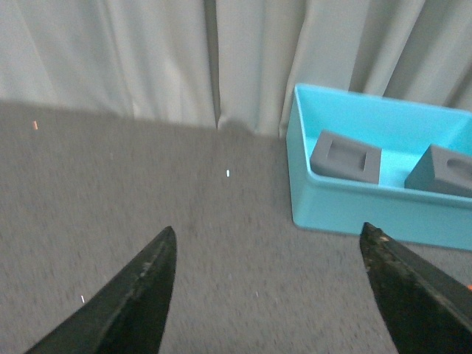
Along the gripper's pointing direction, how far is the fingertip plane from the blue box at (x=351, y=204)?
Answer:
21.5 centimeters
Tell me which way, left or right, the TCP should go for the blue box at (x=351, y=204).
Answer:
right
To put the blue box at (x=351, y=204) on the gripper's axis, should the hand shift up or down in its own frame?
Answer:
down
